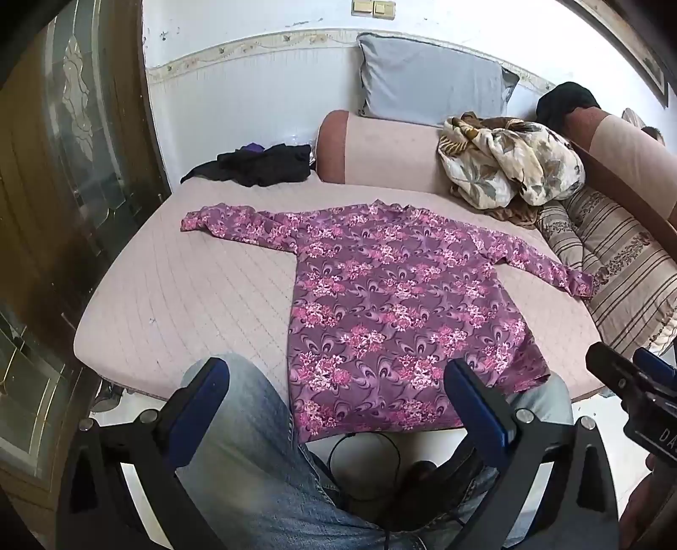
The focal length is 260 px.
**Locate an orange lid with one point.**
I don't see an orange lid.

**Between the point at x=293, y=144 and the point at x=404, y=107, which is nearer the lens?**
the point at x=404, y=107

